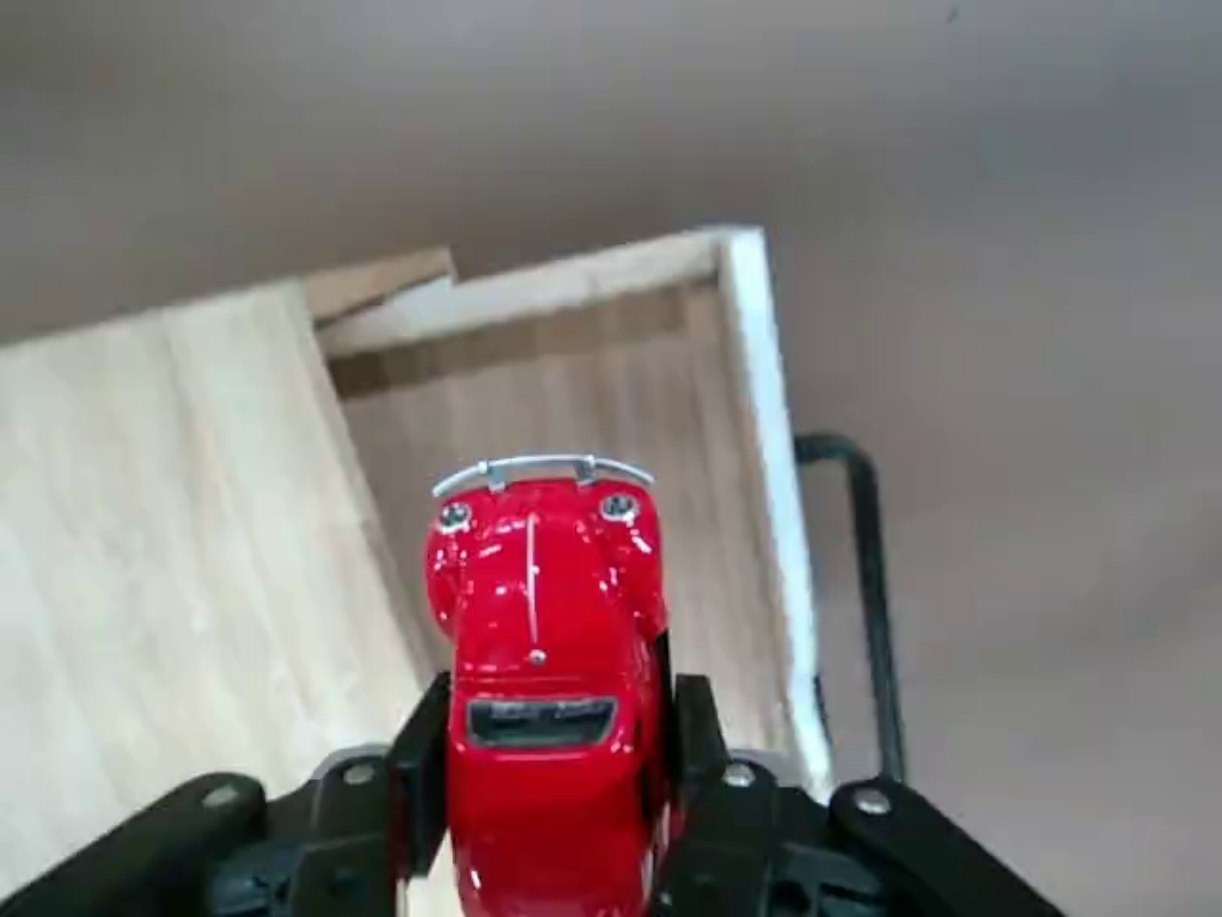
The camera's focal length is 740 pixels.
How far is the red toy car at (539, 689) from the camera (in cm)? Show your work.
Actual size: about 3.9 cm
Edge pixels: (452, 696), (669, 680)
Size in pixels = sqrt((669 - 452)^2 + (696 - 680)^2) = 218 px
Depth = focal length * actual size / size in pixels = 740 * 3.9 / 218 = 13.2 cm
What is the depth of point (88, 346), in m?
0.188
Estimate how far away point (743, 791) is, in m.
0.103
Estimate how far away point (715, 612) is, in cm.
32.3
